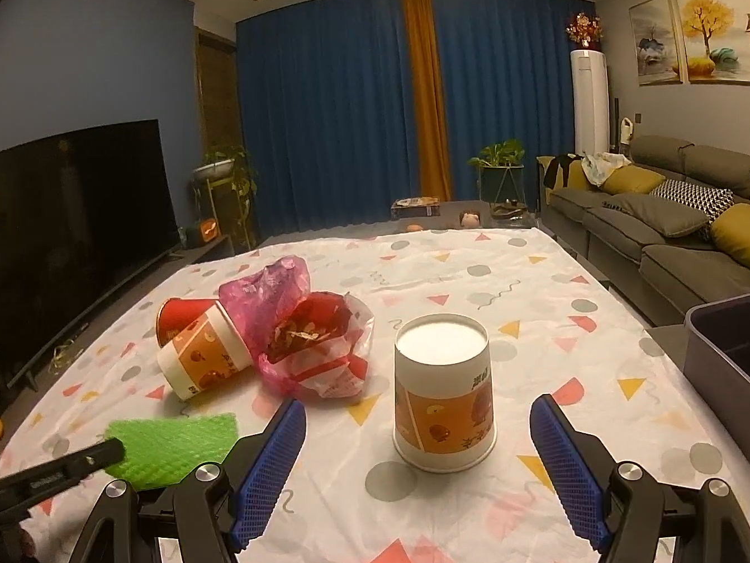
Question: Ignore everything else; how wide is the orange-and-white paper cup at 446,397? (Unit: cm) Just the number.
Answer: 5.7

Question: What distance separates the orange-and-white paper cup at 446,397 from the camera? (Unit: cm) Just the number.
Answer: 17.9

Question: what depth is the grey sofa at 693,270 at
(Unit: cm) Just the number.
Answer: 104.0

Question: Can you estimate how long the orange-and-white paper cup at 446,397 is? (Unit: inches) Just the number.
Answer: 3.9

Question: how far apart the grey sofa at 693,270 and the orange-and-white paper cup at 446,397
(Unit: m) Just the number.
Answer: 1.398

